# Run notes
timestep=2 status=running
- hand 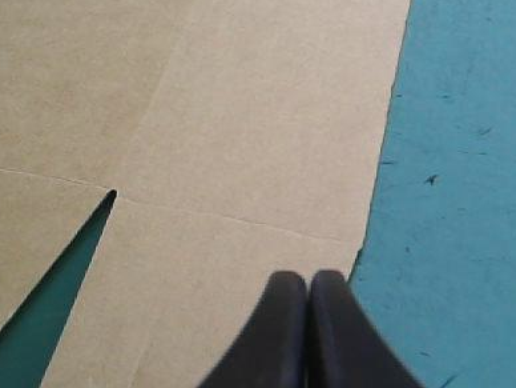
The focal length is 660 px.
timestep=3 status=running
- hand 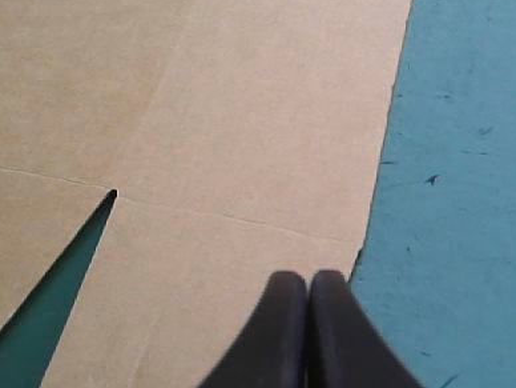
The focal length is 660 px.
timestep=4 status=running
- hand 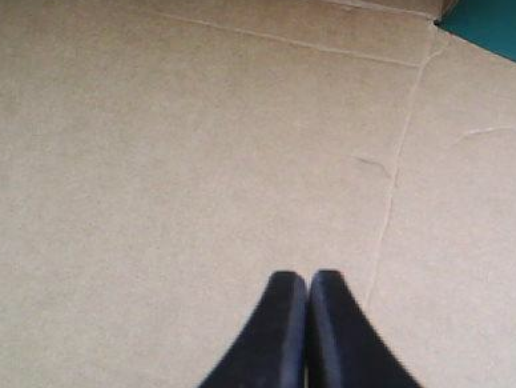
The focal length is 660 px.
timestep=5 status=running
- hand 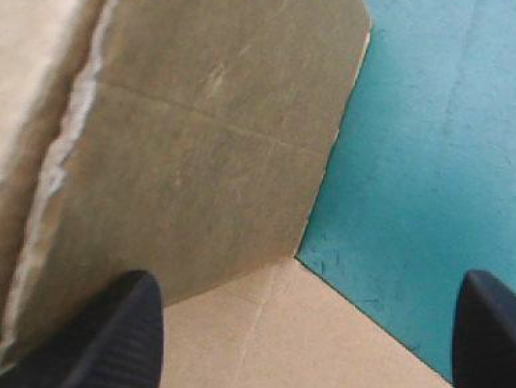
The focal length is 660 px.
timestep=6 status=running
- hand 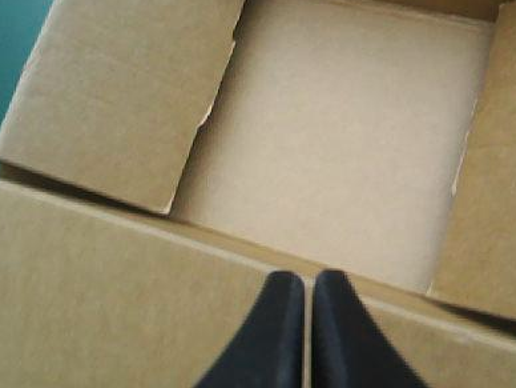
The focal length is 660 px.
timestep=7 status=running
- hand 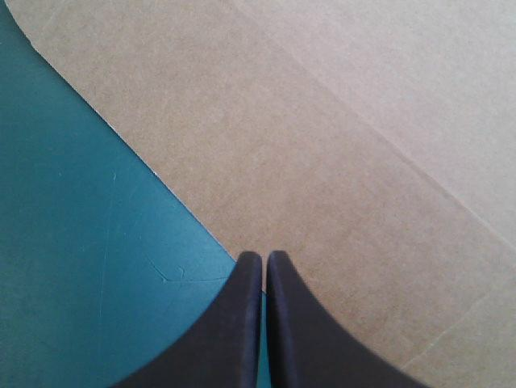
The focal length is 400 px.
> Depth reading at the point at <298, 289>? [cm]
9.4
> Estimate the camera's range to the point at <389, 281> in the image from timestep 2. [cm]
24.5
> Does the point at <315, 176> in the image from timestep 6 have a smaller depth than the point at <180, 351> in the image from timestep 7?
No
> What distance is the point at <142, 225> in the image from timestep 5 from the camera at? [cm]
12.2
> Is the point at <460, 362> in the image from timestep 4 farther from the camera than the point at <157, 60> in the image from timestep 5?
Yes
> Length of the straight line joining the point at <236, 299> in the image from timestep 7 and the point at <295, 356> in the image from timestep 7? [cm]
2.4
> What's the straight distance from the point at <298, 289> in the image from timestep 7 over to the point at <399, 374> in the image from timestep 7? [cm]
3.4
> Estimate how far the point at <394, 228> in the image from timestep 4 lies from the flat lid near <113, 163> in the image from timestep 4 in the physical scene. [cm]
11.7
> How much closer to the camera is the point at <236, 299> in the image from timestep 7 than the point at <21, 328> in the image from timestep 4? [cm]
15.7
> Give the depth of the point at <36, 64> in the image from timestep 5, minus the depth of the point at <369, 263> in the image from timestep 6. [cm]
-26.4
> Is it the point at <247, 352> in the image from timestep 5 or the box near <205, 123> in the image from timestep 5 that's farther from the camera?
point at <247, 352> in the image from timestep 5
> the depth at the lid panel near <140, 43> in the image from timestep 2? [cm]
30.3
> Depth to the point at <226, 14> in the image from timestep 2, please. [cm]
30.8
